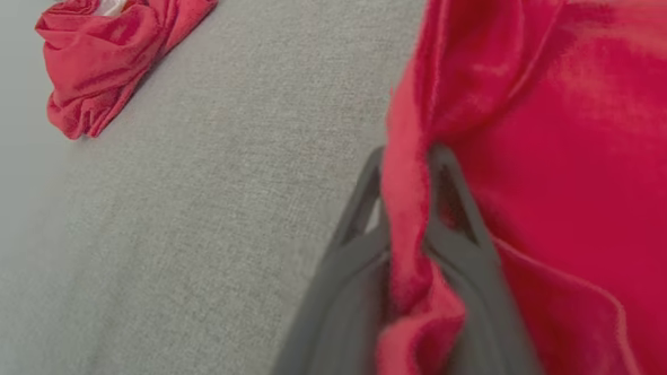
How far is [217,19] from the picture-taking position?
39.0cm

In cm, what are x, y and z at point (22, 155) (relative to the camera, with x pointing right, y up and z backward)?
(-54.0, 6.0, -106.5)

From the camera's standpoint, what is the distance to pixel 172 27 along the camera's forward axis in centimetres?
42.3

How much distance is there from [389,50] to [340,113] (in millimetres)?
33

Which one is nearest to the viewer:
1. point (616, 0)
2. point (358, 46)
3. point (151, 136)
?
point (616, 0)

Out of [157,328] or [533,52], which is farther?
[157,328]

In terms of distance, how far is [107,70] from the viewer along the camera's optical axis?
1.342 feet

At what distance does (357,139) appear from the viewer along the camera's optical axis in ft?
0.684

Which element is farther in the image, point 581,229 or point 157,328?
point 157,328

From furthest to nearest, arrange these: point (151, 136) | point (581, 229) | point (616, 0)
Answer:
point (151, 136) > point (616, 0) > point (581, 229)

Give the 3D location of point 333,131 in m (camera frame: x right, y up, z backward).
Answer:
(0.000, 0.023, -0.222)

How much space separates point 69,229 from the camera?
398 mm

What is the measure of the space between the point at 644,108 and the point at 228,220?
0.589 ft

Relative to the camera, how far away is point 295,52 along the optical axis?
0.914 feet

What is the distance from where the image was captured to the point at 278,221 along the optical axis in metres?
0.221

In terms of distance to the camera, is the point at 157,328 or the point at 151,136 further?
the point at 151,136

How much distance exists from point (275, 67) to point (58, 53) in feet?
0.682

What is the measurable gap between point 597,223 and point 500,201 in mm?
24

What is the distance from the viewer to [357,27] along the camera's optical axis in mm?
249

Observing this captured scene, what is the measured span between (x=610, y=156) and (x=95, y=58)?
37.3 centimetres

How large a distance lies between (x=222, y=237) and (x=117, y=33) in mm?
239

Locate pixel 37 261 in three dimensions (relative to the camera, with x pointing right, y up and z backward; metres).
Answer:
(-0.198, -0.049, -0.415)

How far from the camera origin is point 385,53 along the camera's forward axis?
0.731 ft
